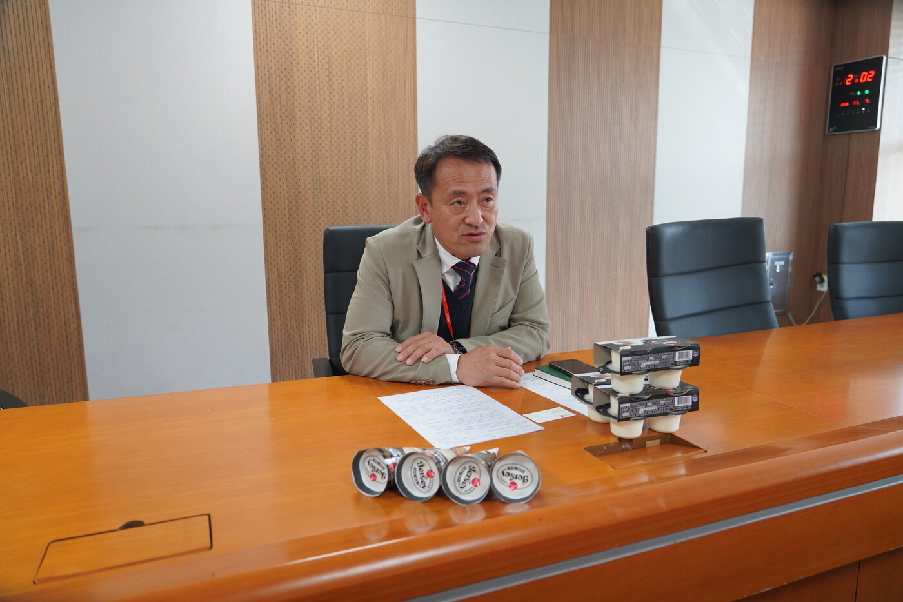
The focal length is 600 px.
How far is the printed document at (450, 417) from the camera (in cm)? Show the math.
Endpoints: (379, 398), (541, 429)
Actual size ~ 32.0 cm
Apparent size = sqrt((541 - 379)**2 + (429 - 398)**2) = 165 px
Depth = focal length * actual size / apparent size = 600 * 32.0 / 165 = 116.4 cm
